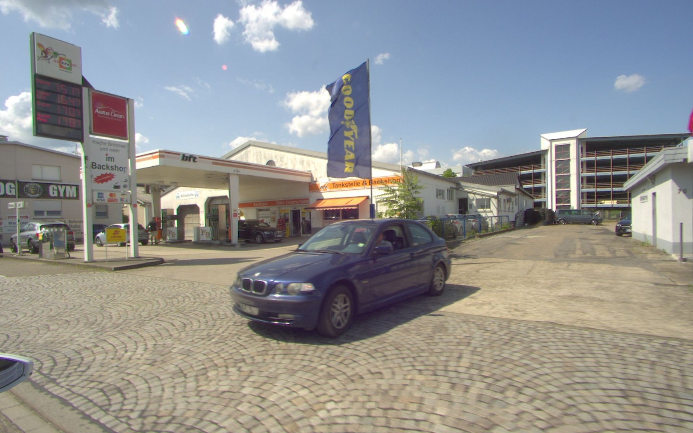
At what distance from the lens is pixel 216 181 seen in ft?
85.0

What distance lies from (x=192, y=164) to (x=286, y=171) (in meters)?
7.36

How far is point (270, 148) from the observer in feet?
99.2

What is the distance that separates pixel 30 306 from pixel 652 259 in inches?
618

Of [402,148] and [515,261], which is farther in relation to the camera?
[402,148]

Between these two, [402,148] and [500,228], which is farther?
[500,228]

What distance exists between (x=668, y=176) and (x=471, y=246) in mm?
7055

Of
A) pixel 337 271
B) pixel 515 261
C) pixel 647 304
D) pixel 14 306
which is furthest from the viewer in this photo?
pixel 515 261

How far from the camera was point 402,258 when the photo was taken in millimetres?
5405

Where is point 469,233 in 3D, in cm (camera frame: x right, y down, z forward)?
(704, 55, 2031)

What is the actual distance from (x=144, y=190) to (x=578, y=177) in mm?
79259

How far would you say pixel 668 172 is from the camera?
11370mm

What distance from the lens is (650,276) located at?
28.4ft

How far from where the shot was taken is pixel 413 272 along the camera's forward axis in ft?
18.2

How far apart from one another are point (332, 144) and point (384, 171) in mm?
14174

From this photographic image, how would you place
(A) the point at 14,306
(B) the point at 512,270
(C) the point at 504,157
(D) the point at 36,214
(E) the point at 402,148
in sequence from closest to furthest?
(A) the point at 14,306 → (B) the point at 512,270 → (E) the point at 402,148 → (D) the point at 36,214 → (C) the point at 504,157

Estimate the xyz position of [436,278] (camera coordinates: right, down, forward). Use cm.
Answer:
(160, 95, 638)

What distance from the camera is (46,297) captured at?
23.7 ft

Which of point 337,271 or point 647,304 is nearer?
point 337,271

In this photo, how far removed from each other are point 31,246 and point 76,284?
49.9 ft

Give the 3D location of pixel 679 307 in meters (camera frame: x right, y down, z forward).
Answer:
(5.18, 1.27, 5.52)

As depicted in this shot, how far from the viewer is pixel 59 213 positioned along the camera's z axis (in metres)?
31.7

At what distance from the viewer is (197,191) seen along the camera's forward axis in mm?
35830
